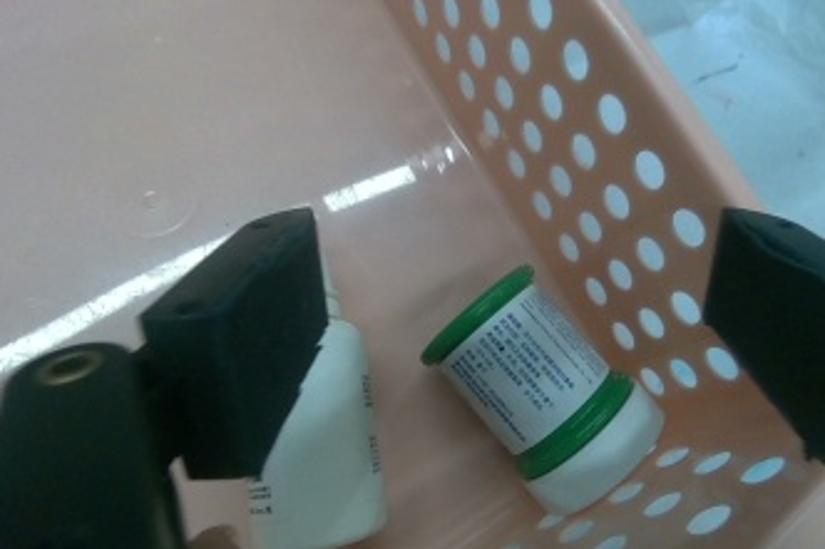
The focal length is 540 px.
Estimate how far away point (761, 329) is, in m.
0.084
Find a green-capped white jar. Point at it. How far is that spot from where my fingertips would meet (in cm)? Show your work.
Where the fingertips would meet: at (514, 253), depth ≈ 10.8 cm
Green-capped white jar: at (547, 391), depth ≈ 12.9 cm
Forward = object depth - fingertip depth = 12.9 - 10.8 = 2.1 cm
Right of the fingertips ≈ 0.9 cm
Down from the fingertips ≈ 3.2 cm
Distance = sqrt(forward^2 + right^2 + down^2) = sqrt(2.1^2 + 0.9^2 + 3.2^2) = 3.9 cm
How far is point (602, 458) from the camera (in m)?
0.126
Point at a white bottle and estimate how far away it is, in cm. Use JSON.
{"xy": [324, 465], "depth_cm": 12.3}
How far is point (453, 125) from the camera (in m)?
0.184
